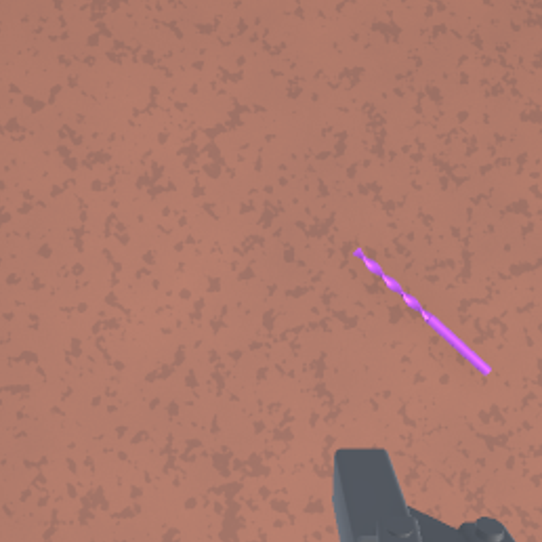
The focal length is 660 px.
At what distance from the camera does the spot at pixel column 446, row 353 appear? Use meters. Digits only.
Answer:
0.211
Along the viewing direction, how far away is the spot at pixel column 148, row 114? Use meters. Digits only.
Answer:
0.210
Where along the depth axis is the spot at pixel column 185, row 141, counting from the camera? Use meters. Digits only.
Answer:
0.210
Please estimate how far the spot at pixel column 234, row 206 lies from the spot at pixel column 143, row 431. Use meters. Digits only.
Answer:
0.074
